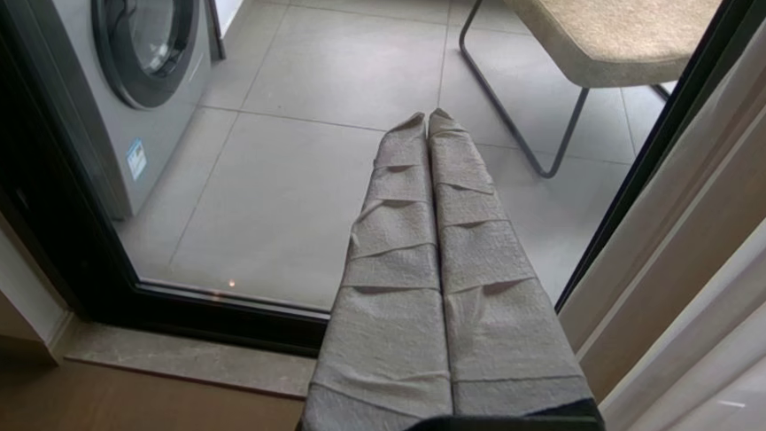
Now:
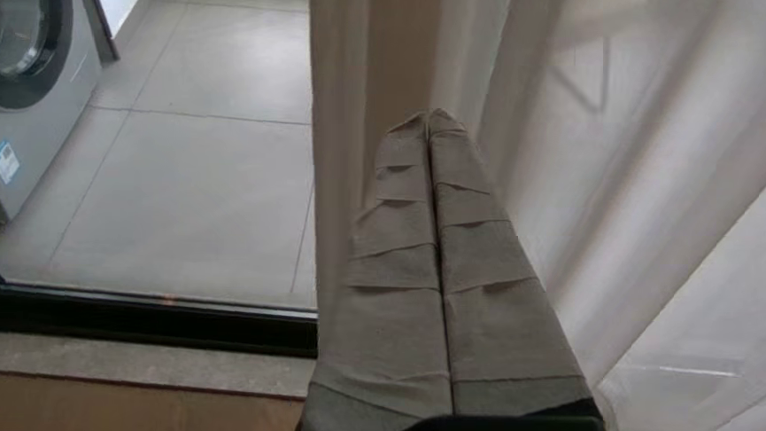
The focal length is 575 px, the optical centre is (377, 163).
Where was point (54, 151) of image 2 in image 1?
[171, 149]
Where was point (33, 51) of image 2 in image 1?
[163, 50]
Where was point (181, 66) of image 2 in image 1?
[287, 69]
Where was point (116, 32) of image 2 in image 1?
[224, 32]
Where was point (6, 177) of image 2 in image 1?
[135, 175]
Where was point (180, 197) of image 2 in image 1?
[296, 201]
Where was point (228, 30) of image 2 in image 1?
[330, 34]
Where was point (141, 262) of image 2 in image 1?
[263, 265]
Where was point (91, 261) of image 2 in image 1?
[214, 261]
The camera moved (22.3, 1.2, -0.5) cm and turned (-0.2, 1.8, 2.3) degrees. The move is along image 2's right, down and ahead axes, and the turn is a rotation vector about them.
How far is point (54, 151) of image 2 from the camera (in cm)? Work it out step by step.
Same point in image 1: (171, 149)
Lens distortion: small
Without the rotation = (171, 149) rotated by (0.2, -1.8, -2.3) degrees = (150, 156)
Disparity in x = 150 - 54 = 96 px
Pixels from centre = 150 - 377 = -227 px
Depth = (focal length × move right - pixels from centre × move ahead) / disparity = (575 × 22.3 - (-227) × (-0.5)) / 96 = (12822.5 - 113.5) / 96 = 12709 / 96 = 132.4 cm
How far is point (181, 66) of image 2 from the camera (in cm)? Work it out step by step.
Same point in image 1: (287, 69)
Lens distortion: small
Without the rotation = (287, 69) rotated by (0.2, -1.8, -2.3) degrees = (265, 70)
Disparity in x = 265 - 181 = 84 px
Pixels from centre = 265 - 377 = -112 px
Depth = (focal length × move right - pixels from centre × move ahead) / disparity = (575 × 22.3 - (-112) × (-0.5)) / 84 = (12822.5 - 56) / 84 = 12766.5 / 84 = 152.0 cm
